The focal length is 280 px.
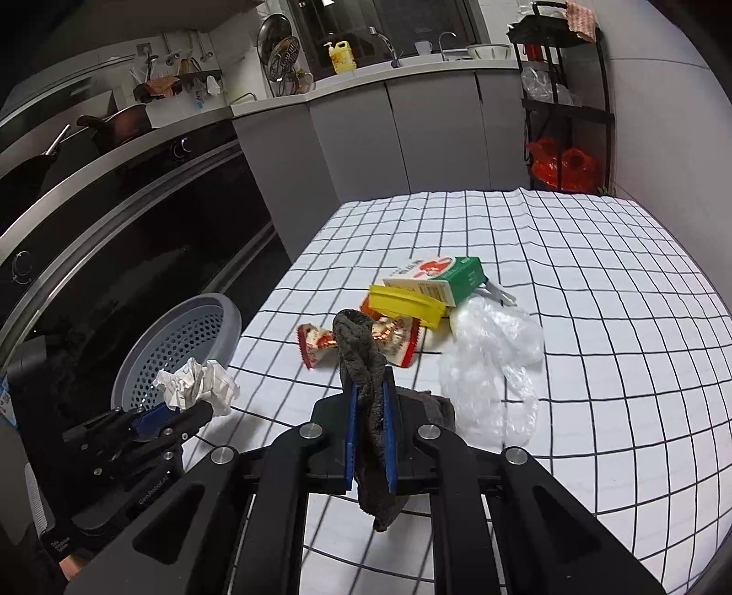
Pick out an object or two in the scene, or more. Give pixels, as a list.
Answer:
- dark grey cloth (366, 366)

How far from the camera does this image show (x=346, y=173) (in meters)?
1.158

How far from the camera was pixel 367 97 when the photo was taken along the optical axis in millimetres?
886

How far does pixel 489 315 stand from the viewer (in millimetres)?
219

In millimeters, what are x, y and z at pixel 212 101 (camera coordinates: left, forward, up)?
(824, 1003, 1120)

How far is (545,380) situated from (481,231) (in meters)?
0.260

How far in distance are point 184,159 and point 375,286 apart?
0.616m

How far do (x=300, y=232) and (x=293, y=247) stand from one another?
0.081 metres

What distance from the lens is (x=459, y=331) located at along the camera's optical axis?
0.225 meters

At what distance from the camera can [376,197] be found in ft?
3.984

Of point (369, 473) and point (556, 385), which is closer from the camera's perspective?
point (369, 473)

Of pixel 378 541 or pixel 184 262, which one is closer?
pixel 378 541

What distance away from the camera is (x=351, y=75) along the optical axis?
4.018ft

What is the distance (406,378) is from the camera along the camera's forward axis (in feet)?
0.782

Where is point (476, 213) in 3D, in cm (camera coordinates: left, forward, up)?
(-18.3, 42.8, 16.6)

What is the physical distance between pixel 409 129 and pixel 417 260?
36.93 inches

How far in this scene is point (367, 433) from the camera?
0.100 metres

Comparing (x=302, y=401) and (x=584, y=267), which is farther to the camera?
(x=584, y=267)
